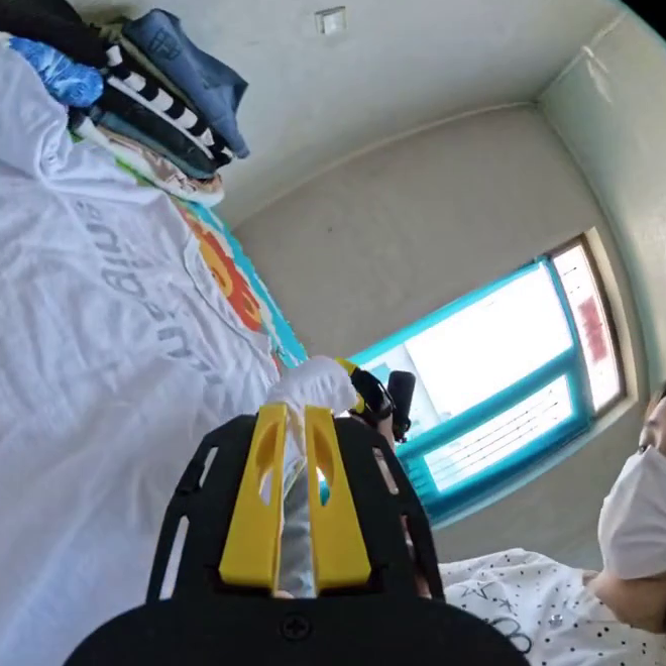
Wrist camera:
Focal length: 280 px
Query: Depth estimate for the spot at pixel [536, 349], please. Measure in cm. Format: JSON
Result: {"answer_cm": 191.9}
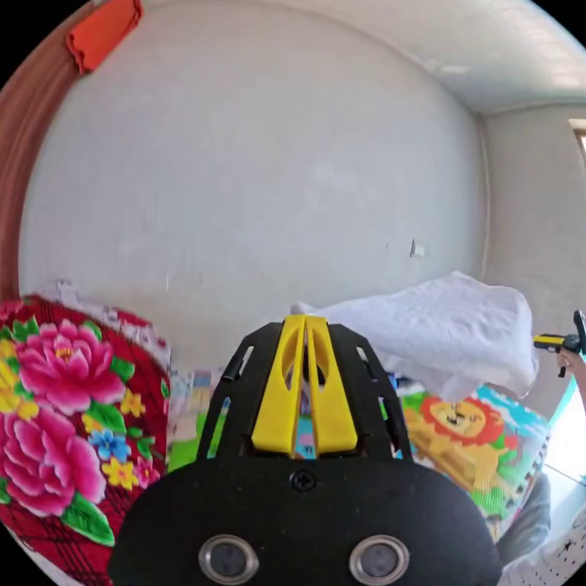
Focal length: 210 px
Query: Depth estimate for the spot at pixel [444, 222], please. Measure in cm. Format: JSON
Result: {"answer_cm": 124.2}
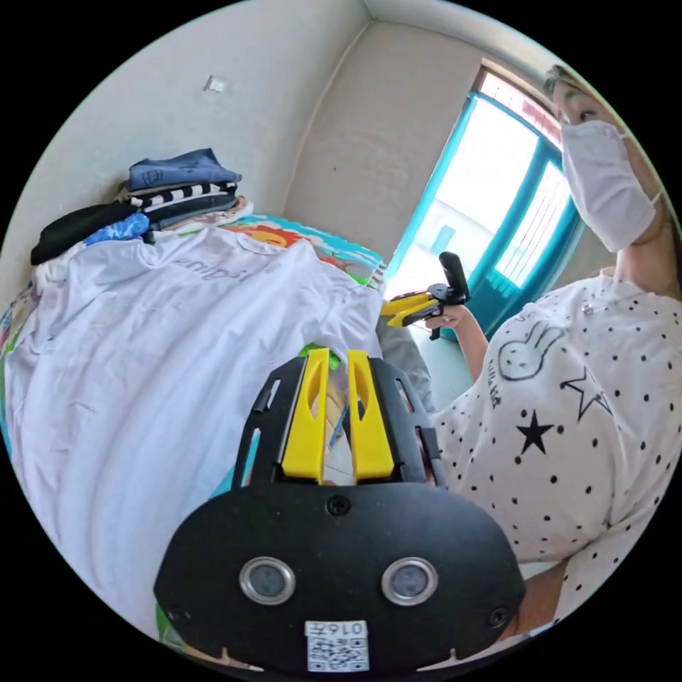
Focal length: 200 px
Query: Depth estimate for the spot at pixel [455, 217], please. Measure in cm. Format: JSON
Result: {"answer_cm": 148.4}
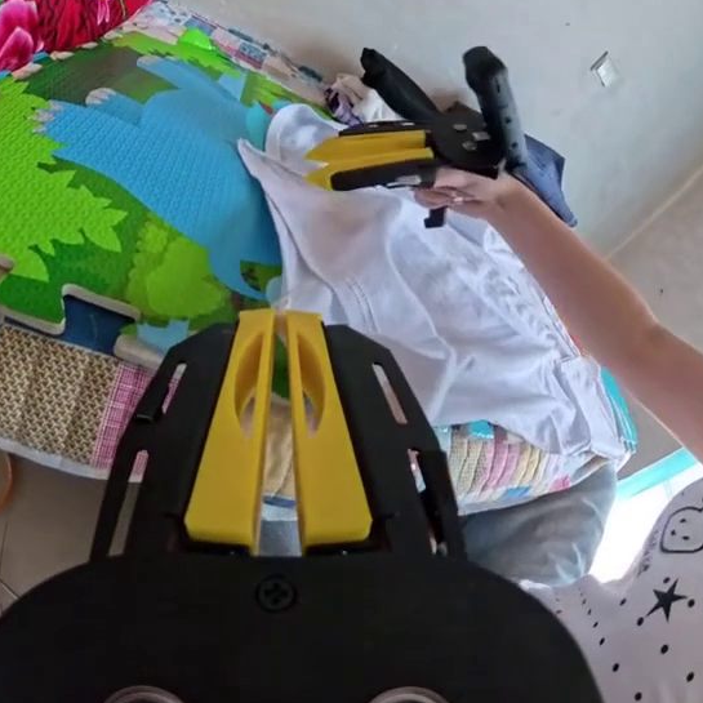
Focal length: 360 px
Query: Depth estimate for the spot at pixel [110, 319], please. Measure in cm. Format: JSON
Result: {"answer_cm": 20.1}
